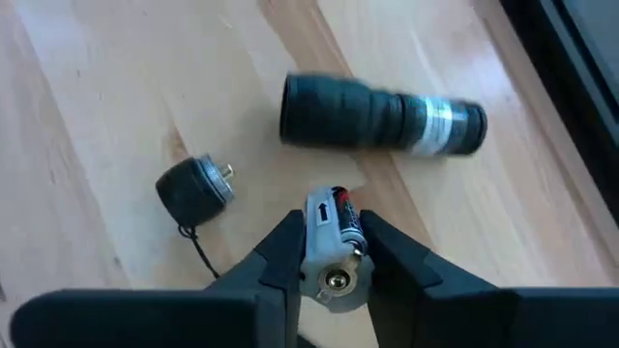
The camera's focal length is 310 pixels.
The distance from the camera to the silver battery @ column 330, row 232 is 0.089 meters.
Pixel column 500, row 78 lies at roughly 0.178 meters from the camera.
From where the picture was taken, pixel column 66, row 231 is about 0.139 meters away.
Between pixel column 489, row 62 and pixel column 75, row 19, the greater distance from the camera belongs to pixel column 489, row 62.
